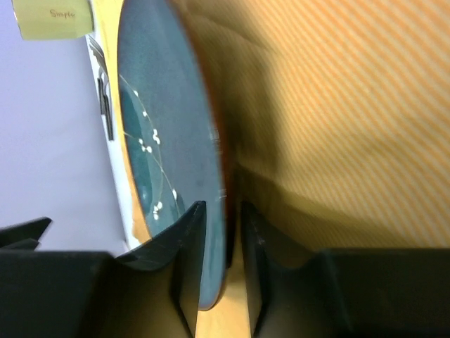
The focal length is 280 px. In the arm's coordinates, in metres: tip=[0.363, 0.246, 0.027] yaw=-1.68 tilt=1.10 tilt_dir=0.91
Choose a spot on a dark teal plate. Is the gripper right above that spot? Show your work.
Dark teal plate: at (171, 134)
Going straight down, the gripper lands at: (236, 202)
Gap right in the image: about -0.090 m
Gap up in the image: about 0.019 m
Image right, in the arm's axes = (cos(yaw), sin(yaw)) = (cos(-1.68), sin(-1.68)) = (-0.109, -0.994)
Image up, in the arm's axes = (-sin(yaw), cos(yaw)) = (0.994, -0.109)
Move = gap right * image right + gap up * image up = -0.090 * (-0.109, -0.994) + 0.019 * (0.994, -0.109) = (0.029, 0.087) m
Goal = tip + move = (0.363, 0.246) + (0.029, 0.087) = (0.392, 0.333) m
Length of the move = sqrt(0.029^2 + 0.087^2) = 0.092 m
Lined up (within 0.02 m)? 0.092 >= 0.02, so no
